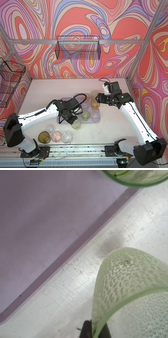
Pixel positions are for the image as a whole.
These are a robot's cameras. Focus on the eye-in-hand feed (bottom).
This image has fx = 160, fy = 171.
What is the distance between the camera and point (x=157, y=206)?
177 millimeters.
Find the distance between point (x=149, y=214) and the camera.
179 millimeters.
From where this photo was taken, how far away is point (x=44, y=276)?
192 millimeters.
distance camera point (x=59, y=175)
158 millimeters.
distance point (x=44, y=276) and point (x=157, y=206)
156 millimeters.
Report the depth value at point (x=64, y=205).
168 millimeters.
